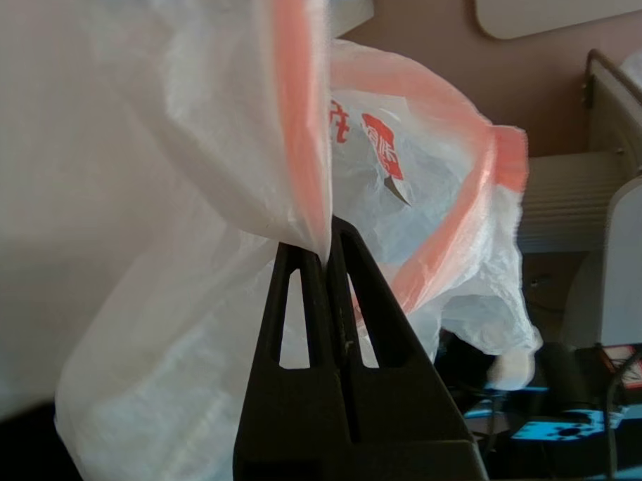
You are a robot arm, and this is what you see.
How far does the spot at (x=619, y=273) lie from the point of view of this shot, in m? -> around 0.568 meters
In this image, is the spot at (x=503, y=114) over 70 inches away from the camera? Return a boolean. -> false
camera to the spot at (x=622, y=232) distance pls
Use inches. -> around 21.7 inches
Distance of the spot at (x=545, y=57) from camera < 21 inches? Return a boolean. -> false
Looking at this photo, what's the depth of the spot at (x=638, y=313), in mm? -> around 576 millimeters
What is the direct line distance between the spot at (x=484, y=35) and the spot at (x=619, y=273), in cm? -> around 52.2 centimeters
